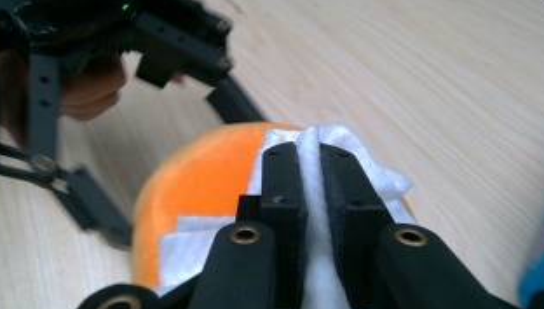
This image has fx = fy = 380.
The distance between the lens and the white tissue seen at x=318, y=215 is 0.092 meters.
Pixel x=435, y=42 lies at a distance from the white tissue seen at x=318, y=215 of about 0.344 meters.
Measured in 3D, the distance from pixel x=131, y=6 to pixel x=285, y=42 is 0.218 meters.
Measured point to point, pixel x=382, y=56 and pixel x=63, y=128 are 0.284 meters apart.
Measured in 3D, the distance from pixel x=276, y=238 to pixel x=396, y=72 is 0.304 meters.
